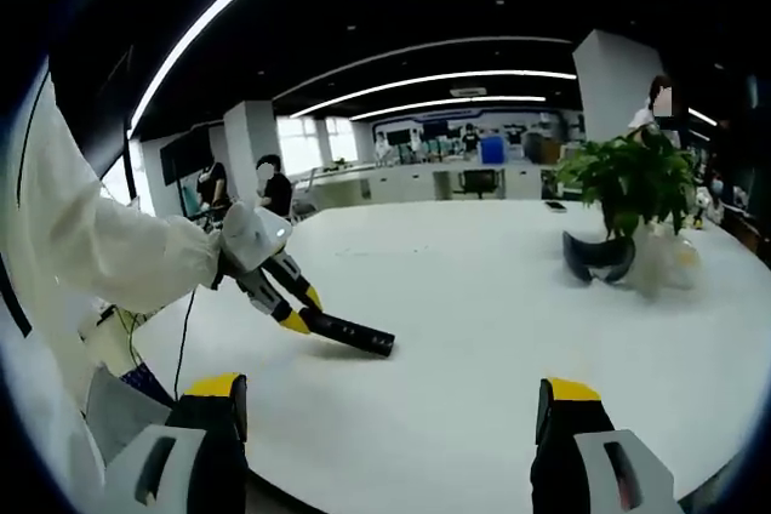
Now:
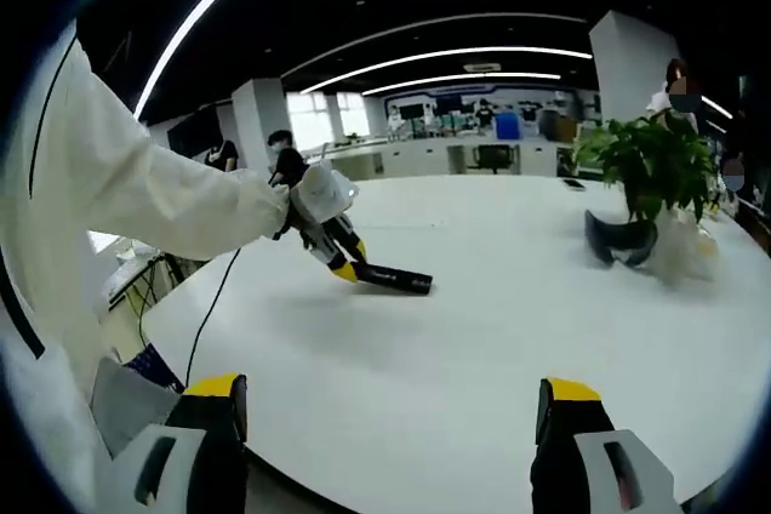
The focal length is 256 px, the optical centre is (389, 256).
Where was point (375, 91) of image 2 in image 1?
[363, 116]
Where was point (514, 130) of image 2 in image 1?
[499, 154]
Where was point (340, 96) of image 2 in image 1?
[329, 121]
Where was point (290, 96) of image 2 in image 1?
[280, 119]
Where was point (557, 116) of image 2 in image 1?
[541, 139]
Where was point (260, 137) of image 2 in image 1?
[249, 160]
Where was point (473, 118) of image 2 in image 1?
[459, 143]
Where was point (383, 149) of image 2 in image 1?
[370, 175]
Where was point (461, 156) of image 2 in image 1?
[447, 182]
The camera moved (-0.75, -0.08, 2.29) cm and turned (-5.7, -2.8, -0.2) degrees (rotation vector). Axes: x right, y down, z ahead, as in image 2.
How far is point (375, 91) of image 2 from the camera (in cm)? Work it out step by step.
In image 1: (363, 116)
Lens distortion: too large to triangulate
Depth ~ 496.9 cm
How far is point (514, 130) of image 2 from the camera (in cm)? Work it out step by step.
In image 1: (499, 154)
Lens distortion: too large to triangulate
Depth ~ 235.8 cm
